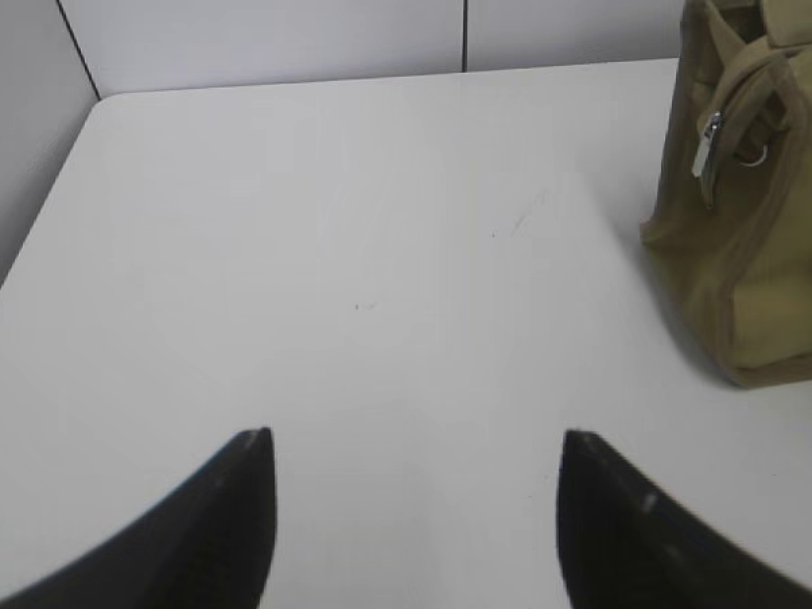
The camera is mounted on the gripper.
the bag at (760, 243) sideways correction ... 19 cm right.
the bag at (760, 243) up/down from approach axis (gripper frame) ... 3 cm down.
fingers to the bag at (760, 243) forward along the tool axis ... 25 cm.
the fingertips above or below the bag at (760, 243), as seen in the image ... Below.
